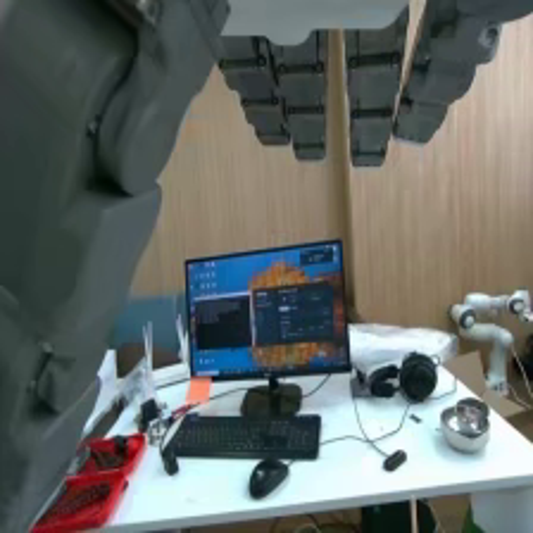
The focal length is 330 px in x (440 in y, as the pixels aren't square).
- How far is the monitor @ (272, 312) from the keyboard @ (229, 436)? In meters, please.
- 0.316 meters.
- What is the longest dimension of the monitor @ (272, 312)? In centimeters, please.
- 53.7 centimeters.
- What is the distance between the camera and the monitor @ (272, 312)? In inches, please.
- 42.5 inches.
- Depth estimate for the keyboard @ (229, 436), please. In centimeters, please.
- 94.0 centimeters.
